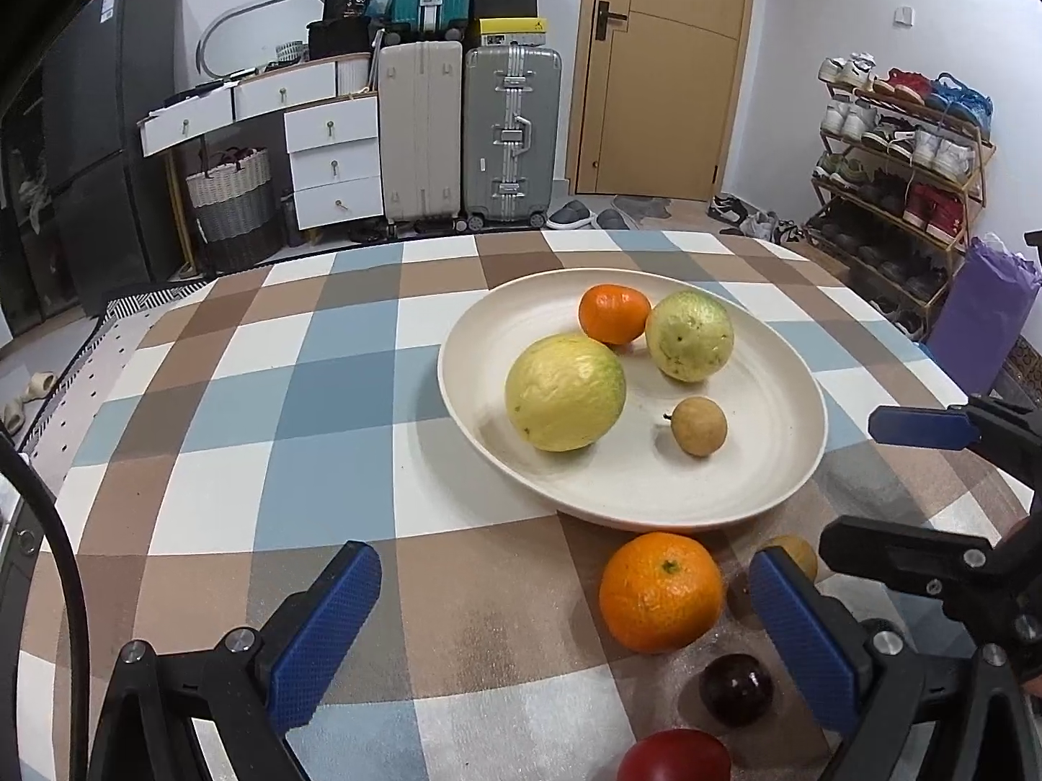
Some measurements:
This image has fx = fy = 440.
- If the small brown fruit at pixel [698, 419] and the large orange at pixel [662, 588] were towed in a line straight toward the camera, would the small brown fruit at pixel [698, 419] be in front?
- No.
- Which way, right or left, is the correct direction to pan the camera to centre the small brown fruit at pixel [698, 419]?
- Right.
